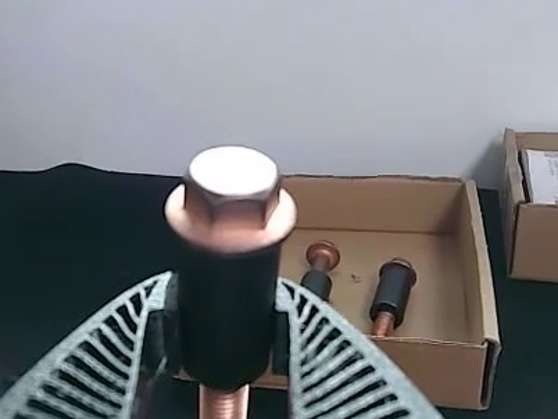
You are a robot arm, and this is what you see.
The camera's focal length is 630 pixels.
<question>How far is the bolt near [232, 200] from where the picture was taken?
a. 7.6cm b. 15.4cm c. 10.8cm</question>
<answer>c. 10.8cm</answer>
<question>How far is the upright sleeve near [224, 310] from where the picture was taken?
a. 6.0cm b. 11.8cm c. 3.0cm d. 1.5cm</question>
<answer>b. 11.8cm</answer>
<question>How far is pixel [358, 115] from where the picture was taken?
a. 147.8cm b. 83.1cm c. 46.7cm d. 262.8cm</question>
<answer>c. 46.7cm</answer>
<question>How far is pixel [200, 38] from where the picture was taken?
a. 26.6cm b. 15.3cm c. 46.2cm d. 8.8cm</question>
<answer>c. 46.2cm</answer>
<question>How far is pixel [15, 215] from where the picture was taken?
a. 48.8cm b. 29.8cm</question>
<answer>a. 48.8cm</answer>
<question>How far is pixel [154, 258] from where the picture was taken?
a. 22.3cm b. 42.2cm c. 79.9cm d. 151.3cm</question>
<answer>b. 42.2cm</answer>
